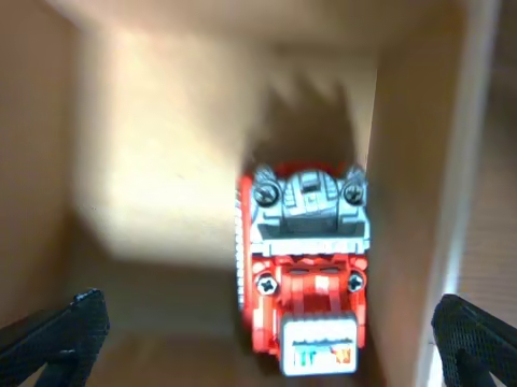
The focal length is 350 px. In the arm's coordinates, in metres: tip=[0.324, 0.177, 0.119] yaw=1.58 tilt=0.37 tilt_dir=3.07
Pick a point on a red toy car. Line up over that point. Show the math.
Red toy car: pixel (303, 290)
Where the gripper would land: (262, 259)
Offset right in the image ~ 0.019 m
Offset up in the image ~ -0.014 m
Image right, in the arm's axes = (cos(yaw), sin(yaw)) = (cos(1.58), sin(1.58)) = (-0.009, 1.000)
Image up, in the arm's axes = (-sin(yaw), cos(yaw)) = (-1.000, -0.009)
Move = offset right * image right + offset up * image up = 0.019 * (-0.009, 1.000) + (-0.014) * (-1.000, -0.009) = (0.014, 0.019) m
New position = tip + move = (0.324, 0.177) + (0.014, 0.019) = (0.338, 0.196) m
Length of the move = sqrt(0.014**2 + 0.019**2) = 0.024 m
Lined up before moving (within 0.02 m)? 0.024 >= 0.02, so no
